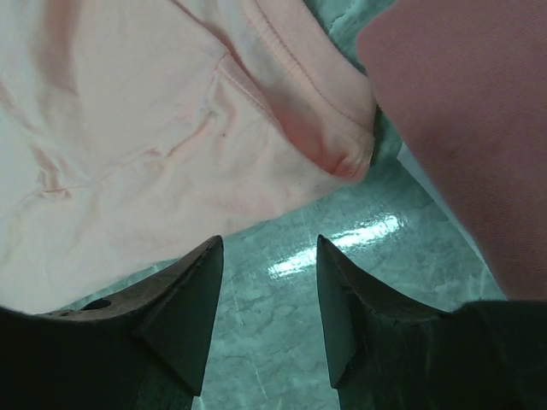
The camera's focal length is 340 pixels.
**Question:** The pink cloth located at 166,124 sits on which side of the fingers, left or right? Reply in plain English.
**Answer:** To grasp the pink cloth located at 166,124, the jaws have to slide left.

**Question:** Ignoring left-right and up-down, how far ahead of the fingers along the gripper's axis is the pink cloth located at 166,124 (inches)? Reply in plain English.
**Answer:** The forward offset of the pink cloth located at 166,124 from the gripper's fingertips along the gripper's pointing direction is 4.0 inches.

